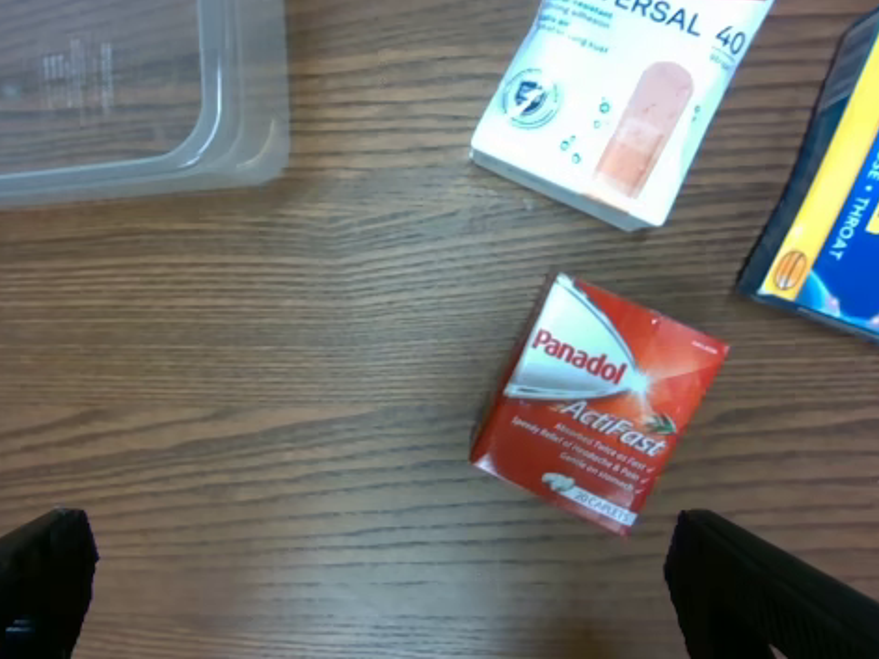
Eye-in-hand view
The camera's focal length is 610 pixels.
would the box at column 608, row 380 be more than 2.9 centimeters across yes
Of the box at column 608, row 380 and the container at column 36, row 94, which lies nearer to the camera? the box
